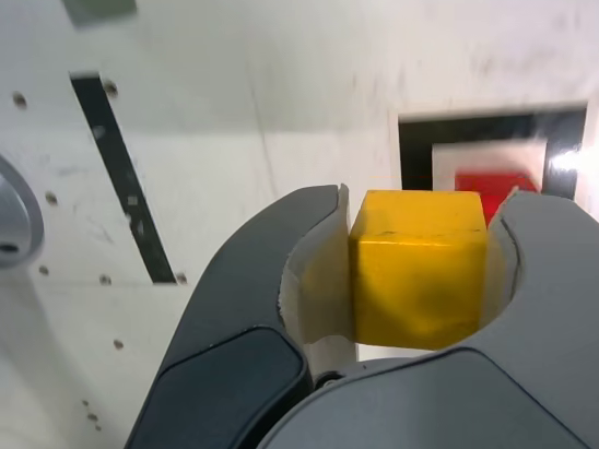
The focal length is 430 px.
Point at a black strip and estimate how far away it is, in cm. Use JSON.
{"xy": [89, 89], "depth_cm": 25.2}
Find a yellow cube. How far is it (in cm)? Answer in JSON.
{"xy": [413, 317], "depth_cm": 11.7}
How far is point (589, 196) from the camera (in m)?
0.240
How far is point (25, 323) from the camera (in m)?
0.361
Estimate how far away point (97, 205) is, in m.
0.292
